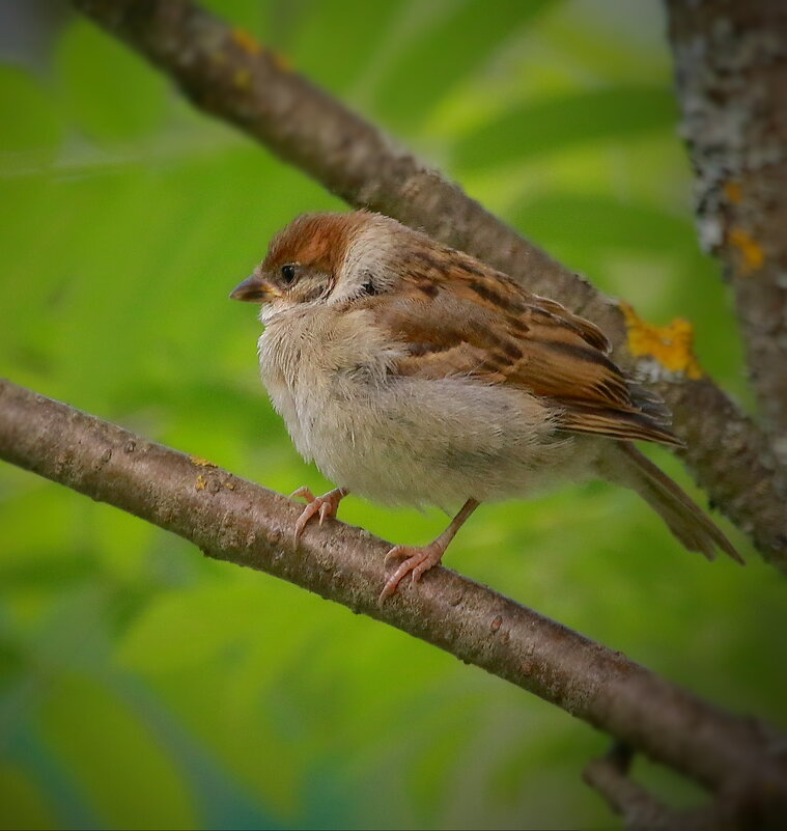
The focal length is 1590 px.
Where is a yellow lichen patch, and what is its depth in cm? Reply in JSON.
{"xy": [663, 342], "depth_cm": 35.2}
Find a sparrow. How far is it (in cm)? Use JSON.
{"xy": [446, 381], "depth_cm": 35.1}
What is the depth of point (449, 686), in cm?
36.0
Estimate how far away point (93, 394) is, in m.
0.354
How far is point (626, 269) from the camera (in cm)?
37.1
